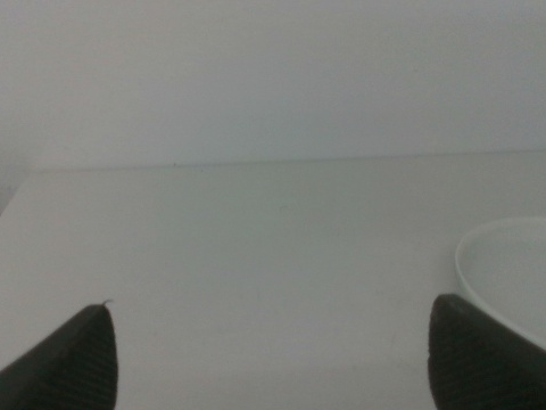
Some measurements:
### In a straight line, how far is the white bowl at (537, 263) from the fingertips?
0.392 meters

